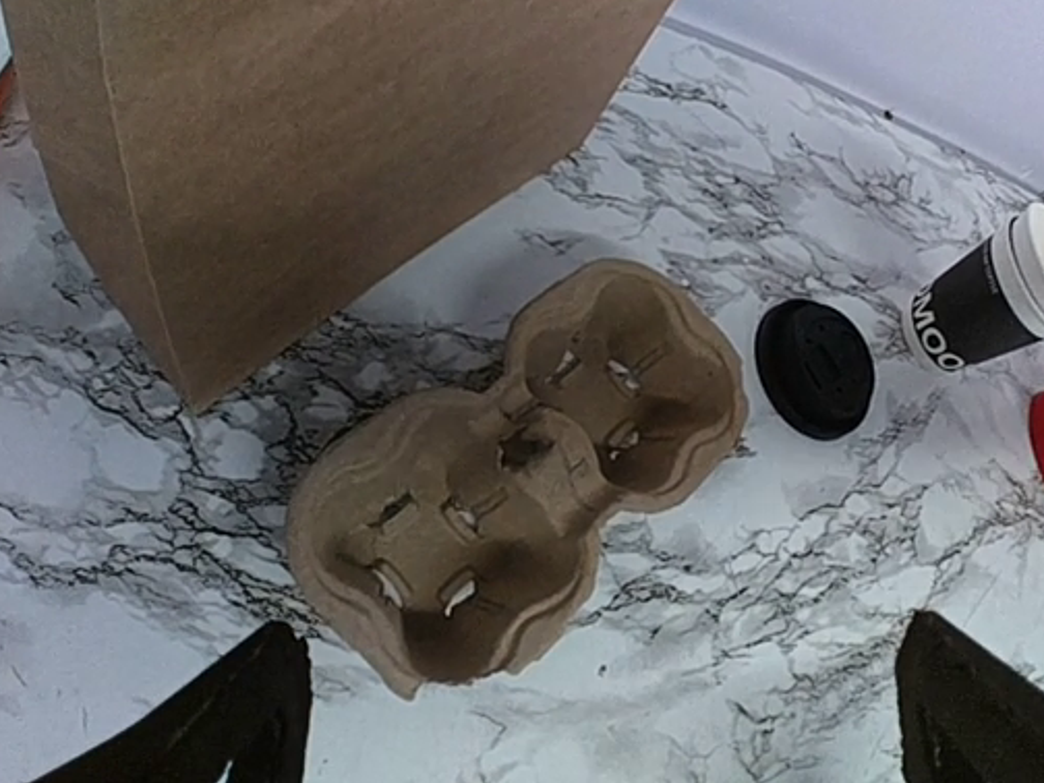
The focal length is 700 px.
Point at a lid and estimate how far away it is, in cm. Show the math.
Location: (815, 359)
Endpoints: (784, 303), (848, 433)
Apparent size = √((848 − 784)² + (433 − 303)²) = 145 px
Real size ≈ 8.6 cm
Distance from the camera = focal length × real size / apparent size = 700 × 8.6 / 145 = 41.5 cm
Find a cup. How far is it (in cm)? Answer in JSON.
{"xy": [1022, 288], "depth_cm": 38.0}
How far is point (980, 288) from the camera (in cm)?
40.8
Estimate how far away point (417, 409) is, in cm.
24.7
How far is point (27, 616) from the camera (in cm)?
18.3
